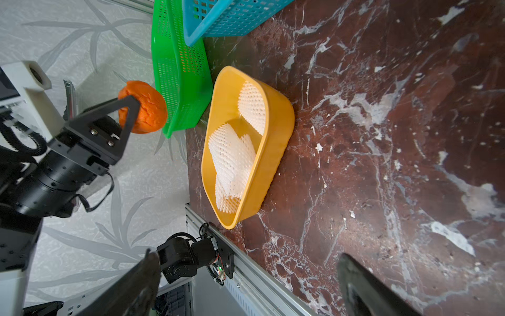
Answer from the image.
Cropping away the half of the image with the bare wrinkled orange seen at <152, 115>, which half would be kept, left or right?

right

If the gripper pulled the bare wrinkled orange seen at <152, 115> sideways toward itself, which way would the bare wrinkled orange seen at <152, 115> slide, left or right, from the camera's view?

right

